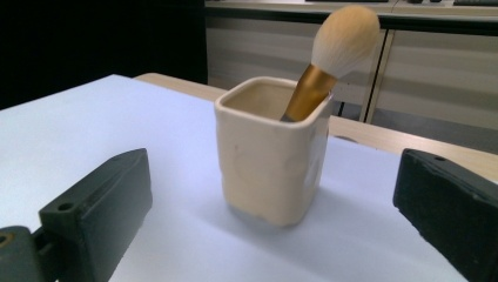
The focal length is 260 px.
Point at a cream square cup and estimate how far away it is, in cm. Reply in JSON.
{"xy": [270, 149], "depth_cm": 18.1}
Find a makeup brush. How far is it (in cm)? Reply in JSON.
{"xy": [347, 37], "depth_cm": 17.6}
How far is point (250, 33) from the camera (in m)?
1.51
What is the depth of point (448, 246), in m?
0.06
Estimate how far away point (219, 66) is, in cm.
175.9
